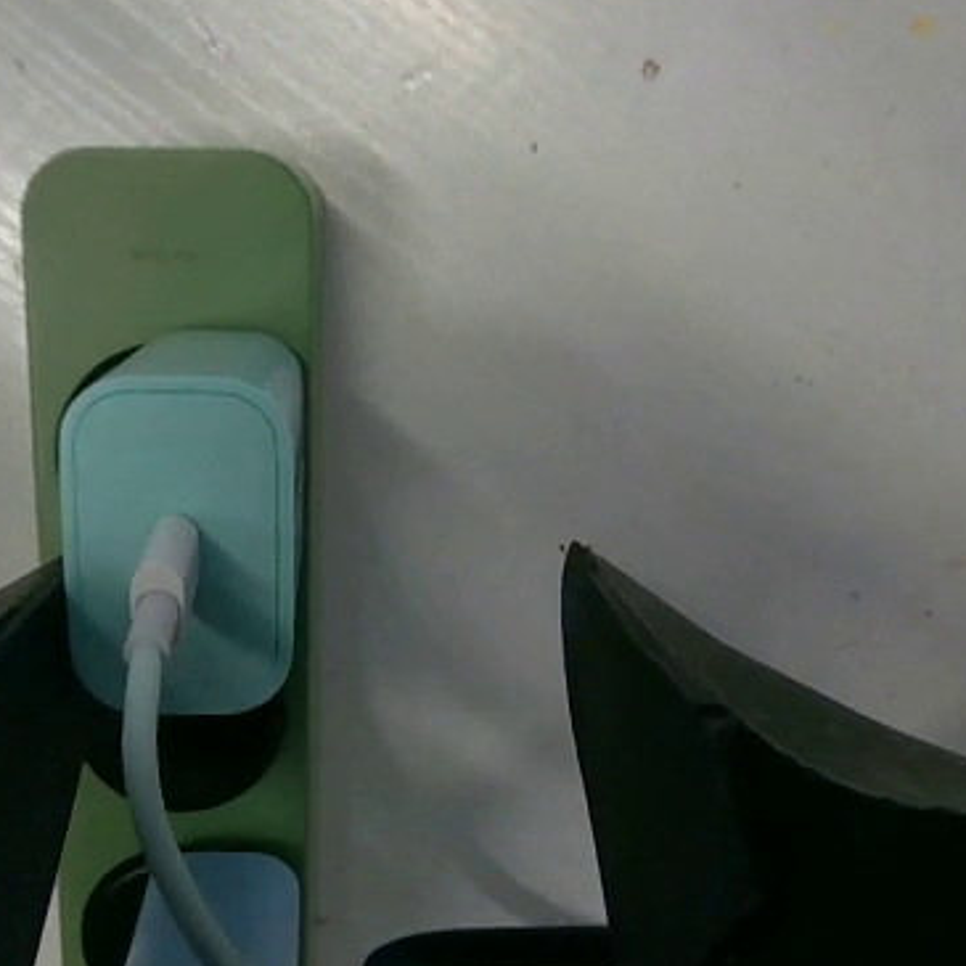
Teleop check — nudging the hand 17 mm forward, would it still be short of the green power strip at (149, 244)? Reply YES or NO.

YES

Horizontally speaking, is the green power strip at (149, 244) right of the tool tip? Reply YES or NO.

NO

